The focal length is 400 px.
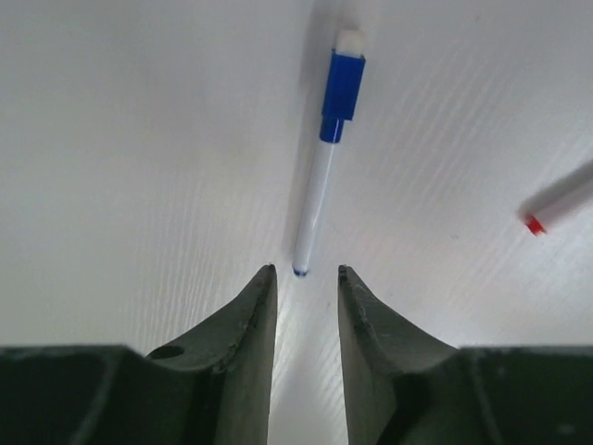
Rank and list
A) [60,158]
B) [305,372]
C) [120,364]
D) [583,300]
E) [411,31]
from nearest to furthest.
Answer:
[120,364], [411,31], [60,158], [583,300], [305,372]

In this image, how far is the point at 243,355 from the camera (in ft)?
0.247

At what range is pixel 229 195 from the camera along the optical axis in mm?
184

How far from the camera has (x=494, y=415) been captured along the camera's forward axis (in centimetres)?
3.1

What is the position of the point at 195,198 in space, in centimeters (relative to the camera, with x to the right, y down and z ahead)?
(-4.6, -1.1, 18.6)

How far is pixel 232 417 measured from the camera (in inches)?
2.60

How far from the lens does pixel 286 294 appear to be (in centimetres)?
21.5

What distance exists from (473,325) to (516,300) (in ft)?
0.089

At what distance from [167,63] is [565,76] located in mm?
154

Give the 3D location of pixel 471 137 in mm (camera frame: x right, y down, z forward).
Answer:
(73, -36, 164)

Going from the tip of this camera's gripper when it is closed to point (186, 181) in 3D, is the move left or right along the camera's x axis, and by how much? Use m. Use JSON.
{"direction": "left", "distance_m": 0.053}

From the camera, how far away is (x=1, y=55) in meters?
0.156

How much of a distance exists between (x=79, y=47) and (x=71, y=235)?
92mm

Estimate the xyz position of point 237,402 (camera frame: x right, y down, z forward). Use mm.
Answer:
(-10, 32, 70)

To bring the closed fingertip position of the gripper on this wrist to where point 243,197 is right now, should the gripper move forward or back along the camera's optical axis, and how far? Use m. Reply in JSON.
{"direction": "forward", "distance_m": 0.035}

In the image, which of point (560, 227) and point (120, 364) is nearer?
point (120, 364)

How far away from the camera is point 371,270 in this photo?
20.4 cm

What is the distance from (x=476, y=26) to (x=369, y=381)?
0.133 metres

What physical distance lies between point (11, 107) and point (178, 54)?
0.248 ft

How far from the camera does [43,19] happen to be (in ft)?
0.488

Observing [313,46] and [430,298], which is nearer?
[313,46]

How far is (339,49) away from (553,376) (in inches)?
5.32

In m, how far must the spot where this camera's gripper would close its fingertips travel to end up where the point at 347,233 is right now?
0.049

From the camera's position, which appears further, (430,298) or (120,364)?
(430,298)

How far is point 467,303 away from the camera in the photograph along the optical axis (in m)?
0.213

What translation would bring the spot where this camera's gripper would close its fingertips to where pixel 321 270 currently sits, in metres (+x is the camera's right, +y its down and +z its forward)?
(0.009, 0.006, 0.056)

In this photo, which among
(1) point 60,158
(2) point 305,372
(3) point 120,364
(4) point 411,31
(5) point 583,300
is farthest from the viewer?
(2) point 305,372
